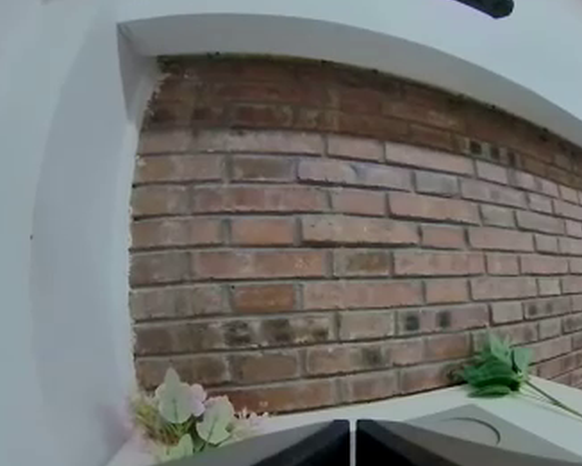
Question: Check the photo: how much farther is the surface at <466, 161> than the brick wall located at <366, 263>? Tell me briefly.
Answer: Around 8.2 cm deeper.

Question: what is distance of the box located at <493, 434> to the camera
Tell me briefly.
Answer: Roughly 18.0 cm from the viewpoint.

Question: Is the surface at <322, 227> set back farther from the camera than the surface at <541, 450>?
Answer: Yes.

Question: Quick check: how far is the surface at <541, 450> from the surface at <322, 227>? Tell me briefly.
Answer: Looks like 45.2 cm.

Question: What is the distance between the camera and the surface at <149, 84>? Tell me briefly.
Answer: Depth: 52.5 cm.

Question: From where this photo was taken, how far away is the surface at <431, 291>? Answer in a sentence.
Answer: That's 47.9 cm.

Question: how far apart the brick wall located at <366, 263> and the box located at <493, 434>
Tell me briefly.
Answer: Around 34.6 cm, point to point.

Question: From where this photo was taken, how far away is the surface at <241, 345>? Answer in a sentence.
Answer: The surface at <241, 345> sits about 43.1 cm away.

